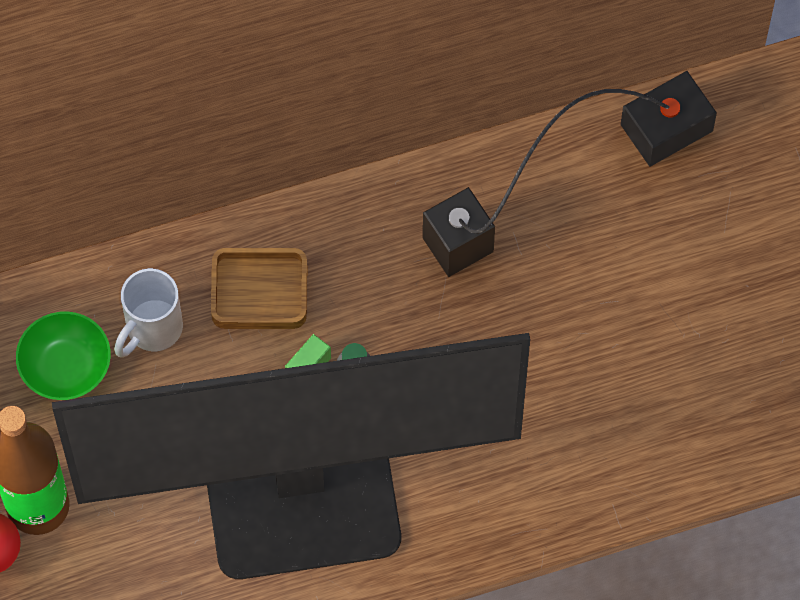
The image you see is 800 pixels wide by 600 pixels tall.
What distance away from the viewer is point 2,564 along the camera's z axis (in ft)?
13.401

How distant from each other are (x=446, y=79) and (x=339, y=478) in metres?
0.881

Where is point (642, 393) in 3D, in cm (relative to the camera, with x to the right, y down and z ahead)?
(29.3, 11.3, 421.3)

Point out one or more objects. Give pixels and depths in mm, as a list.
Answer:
- mug (149,312): 4248 mm
- tray (259,288): 4261 mm

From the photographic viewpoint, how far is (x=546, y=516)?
4155 millimetres

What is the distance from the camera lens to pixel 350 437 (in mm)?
3964

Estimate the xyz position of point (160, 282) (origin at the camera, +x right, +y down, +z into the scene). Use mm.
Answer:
(-288, -21, 4196)

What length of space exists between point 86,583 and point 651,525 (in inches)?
26.54

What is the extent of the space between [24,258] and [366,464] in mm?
965

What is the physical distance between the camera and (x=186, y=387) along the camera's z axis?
3743 millimetres

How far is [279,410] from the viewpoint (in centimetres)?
384.6

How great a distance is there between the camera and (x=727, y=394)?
4.213m

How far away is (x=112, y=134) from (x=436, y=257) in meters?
0.618

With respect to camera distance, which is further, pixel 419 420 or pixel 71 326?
pixel 71 326

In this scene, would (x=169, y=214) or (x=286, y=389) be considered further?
(x=169, y=214)

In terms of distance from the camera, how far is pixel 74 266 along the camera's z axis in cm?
427.5

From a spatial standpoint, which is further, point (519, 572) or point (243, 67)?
point (243, 67)

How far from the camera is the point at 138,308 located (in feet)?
13.945
